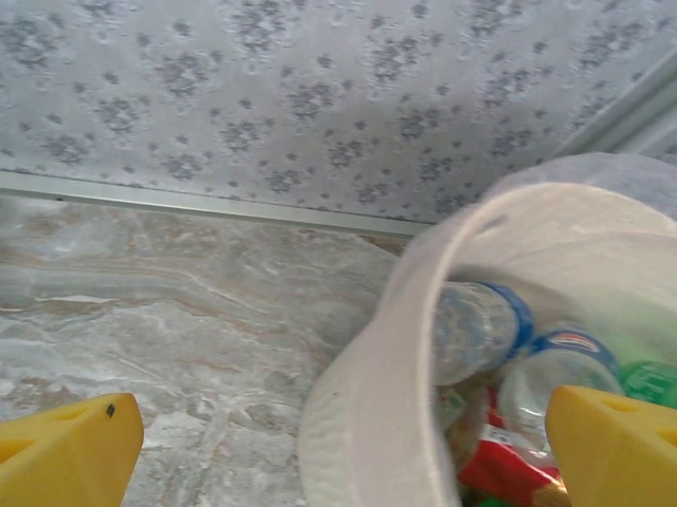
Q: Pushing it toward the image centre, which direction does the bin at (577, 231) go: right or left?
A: Left
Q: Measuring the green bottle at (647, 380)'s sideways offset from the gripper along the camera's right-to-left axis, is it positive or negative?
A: Negative
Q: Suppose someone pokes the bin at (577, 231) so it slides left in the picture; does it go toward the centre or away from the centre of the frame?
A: Toward the centre
